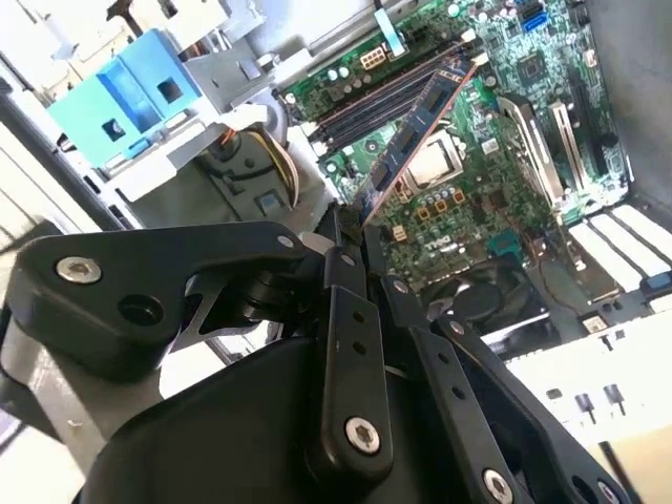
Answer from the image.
Operator: What's the extra depth of the motherboard at (494, 221) beyond the ram at (415, 138)? Reply in plain English.
Robot: Relative to the camera, the motherboard at (494, 221) is deeper than the ram at (415, 138) by 10.5 inches.
Operator: What's the extra depth of the spot at (546, 316) beyond the spot at (353, 385)? Reply in plain English.
Robot: Relative to the camera, the spot at (546, 316) is deeper than the spot at (353, 385) by 9.6 inches.
Operator: What's the extra depth of the spot at (635, 403) beyond the spot at (153, 39)? Reply in plain English.
Robot: Relative to the camera, the spot at (635, 403) is deeper than the spot at (153, 39) by 12.8 inches.
Operator: What's the extra depth of the spot at (106, 234) beyond the spot at (141, 434)? Reply in plain English.
Robot: Relative to the camera, the spot at (106, 234) is deeper than the spot at (141, 434) by 1.0 inches.
Operator: Please report the distance between the lens and the spot at (169, 54). Reply in plain English.
Robot: The spot at (169, 54) appears at a camera distance of 8.4 inches.
Operator: Using depth, how far is the spot at (153, 39) from the spot at (141, 434)? Reply in plain English.
Robot: The segment joining the spot at (153, 39) and the spot at (141, 434) has a length of 8.4 inches.
Operator: how far the spot at (353, 385) from the ram at (415, 138)
Reply in plain English.
Robot: The actual distance between the spot at (353, 385) and the ram at (415, 138) is close to 4.1 inches.
